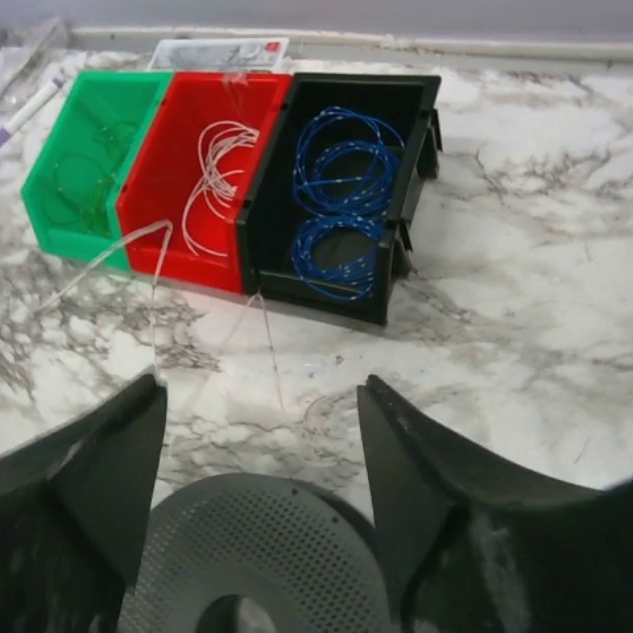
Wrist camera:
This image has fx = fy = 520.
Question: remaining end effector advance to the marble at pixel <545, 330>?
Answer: 14.7 centimetres

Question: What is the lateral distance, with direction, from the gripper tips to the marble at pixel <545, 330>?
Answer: Right by 18.9 centimetres

